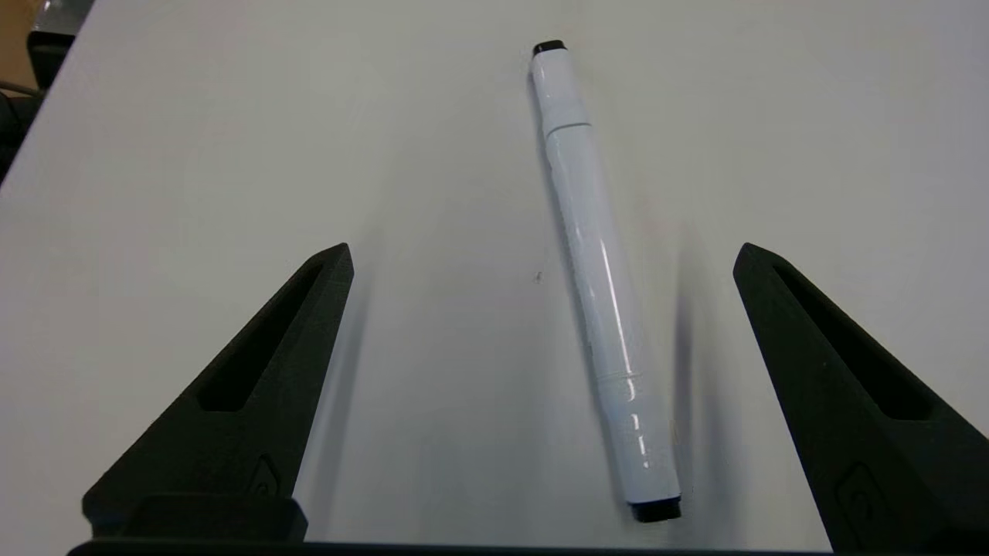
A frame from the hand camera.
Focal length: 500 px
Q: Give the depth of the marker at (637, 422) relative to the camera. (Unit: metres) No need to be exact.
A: 0.14 metres.
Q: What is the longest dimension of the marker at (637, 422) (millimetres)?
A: 159 millimetres.
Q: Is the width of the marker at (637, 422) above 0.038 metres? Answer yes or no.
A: No.
